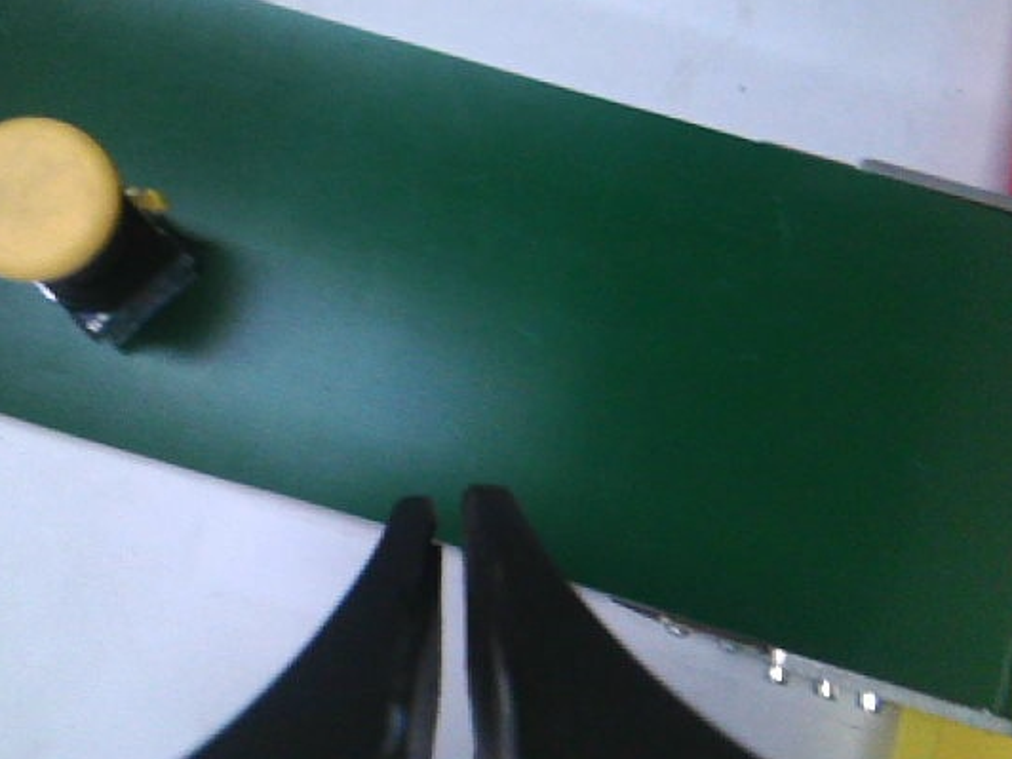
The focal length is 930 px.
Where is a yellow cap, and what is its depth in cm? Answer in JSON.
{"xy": [31, 198], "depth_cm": 21.1}
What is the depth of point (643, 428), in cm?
28.3
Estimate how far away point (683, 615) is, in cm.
27.3
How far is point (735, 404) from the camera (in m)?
0.286
